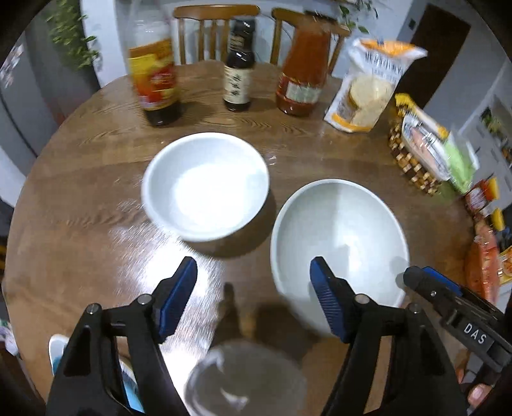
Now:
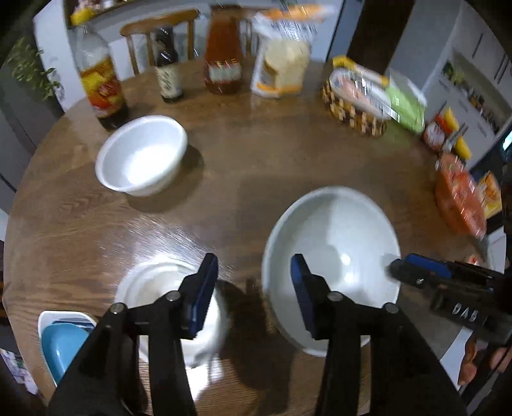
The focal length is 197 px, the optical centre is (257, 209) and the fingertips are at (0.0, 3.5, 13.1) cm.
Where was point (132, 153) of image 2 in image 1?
[190, 170]
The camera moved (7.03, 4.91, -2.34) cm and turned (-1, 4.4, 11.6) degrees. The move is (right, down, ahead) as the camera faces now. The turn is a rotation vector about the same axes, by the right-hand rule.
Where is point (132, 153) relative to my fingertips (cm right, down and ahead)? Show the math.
Same point in image 1: (190, 170)
Lens distortion: too large to triangulate
Depth ≈ 22.0 cm
Right of the camera ≈ -16.9 cm
Down from the camera ≈ -7.6 cm
Offset = (right, down, depth) - fingertips = (-16.9, -7.6, 22.0) - (0.0, 3.5, 13.1) = (-16.9, -11.1, 8.9) cm
Would the fingertips close on that exact spot? no
